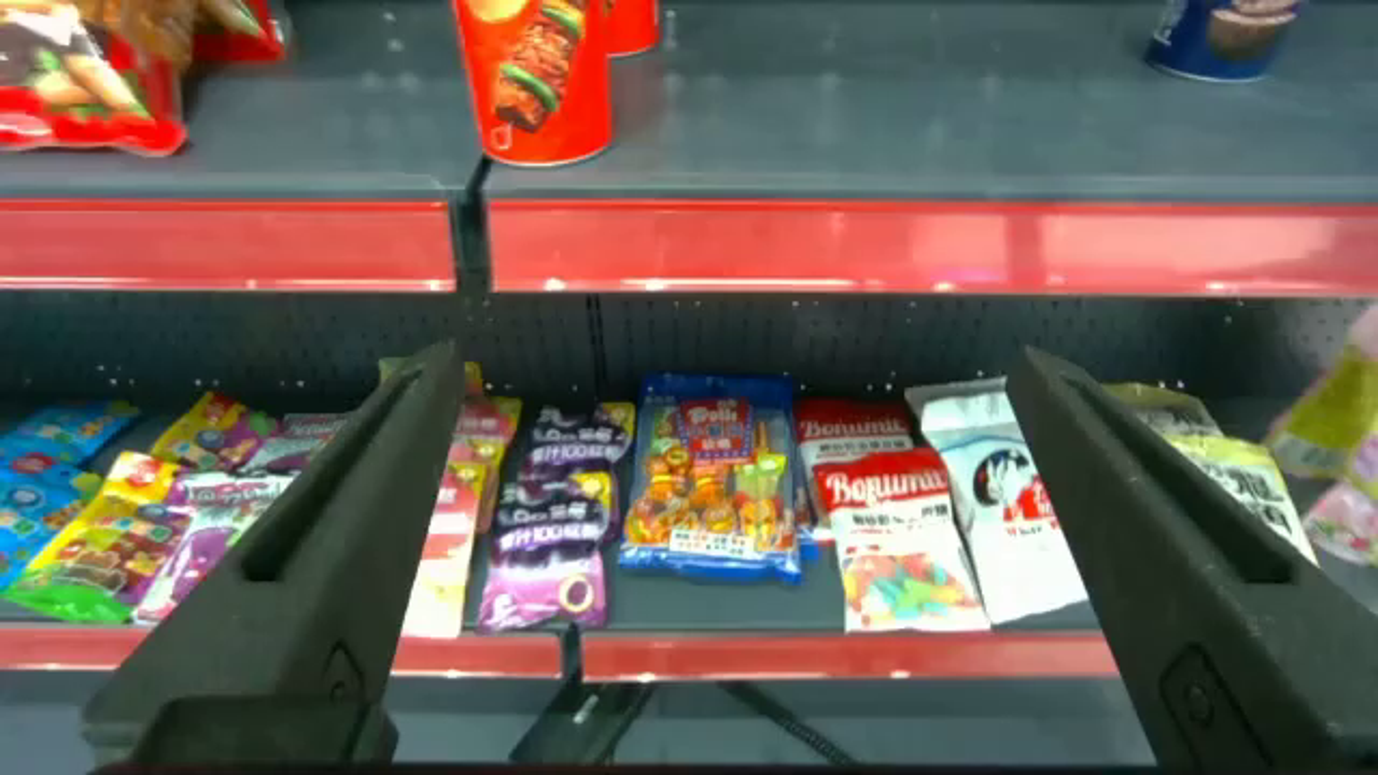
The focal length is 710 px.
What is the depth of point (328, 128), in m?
0.370
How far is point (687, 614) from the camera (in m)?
0.614
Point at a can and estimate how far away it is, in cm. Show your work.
Position in the image: (532, 41)
Edges: (470, 85), (608, 76)
Size in pixels = √((608 - 470)² + (85 - 76)²) = 138 px
Physical size ≈ 6.2 cm
Distance from the camera = focal length · physical size / size in pixels = 710 · 6.2 / 138 = 31.9 cm
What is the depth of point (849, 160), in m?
0.338
